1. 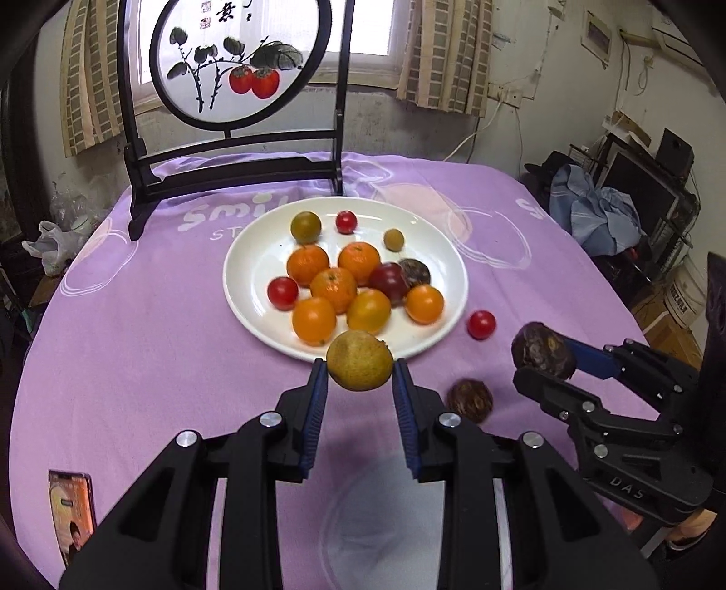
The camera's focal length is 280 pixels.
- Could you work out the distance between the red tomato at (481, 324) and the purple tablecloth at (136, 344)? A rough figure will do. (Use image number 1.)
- 35cm
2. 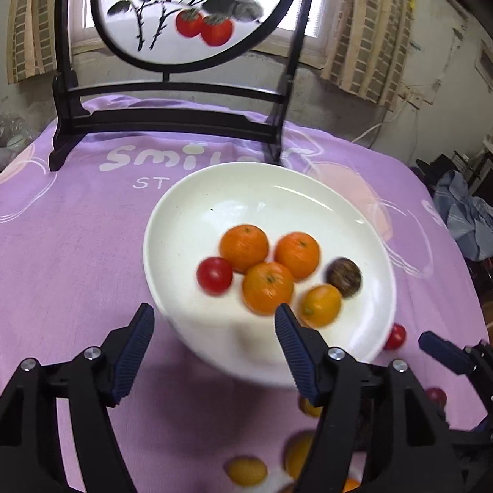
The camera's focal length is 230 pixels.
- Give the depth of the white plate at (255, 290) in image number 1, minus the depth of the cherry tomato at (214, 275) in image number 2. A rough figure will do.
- 9cm
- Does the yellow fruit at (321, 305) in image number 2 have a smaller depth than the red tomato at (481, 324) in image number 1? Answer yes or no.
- yes
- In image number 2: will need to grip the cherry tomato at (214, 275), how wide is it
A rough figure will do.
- 3cm
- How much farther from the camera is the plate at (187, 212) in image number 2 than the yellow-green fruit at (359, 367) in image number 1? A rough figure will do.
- 13cm
